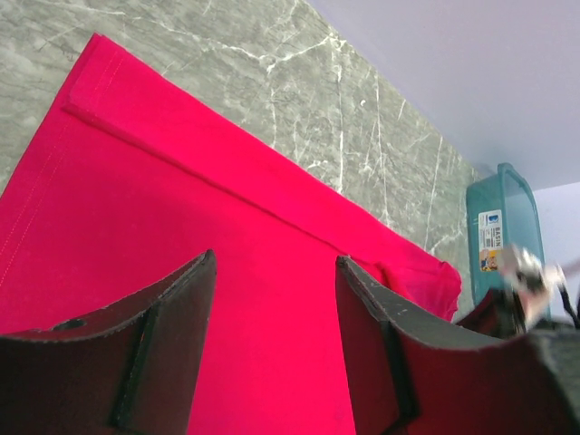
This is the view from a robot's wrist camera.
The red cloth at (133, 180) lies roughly twenty centimetres from the fingertips.
